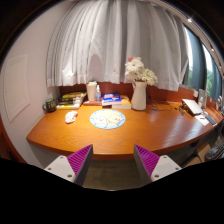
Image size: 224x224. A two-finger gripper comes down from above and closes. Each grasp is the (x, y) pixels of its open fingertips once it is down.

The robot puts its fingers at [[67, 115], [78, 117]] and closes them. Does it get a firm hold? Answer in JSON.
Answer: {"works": true}

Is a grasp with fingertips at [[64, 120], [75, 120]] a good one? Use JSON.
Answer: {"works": true}

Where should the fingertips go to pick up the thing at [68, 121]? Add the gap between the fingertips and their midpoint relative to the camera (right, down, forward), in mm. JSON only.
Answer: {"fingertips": [[64, 120], [76, 119]], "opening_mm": 80, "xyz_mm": [-260, 52, 499]}

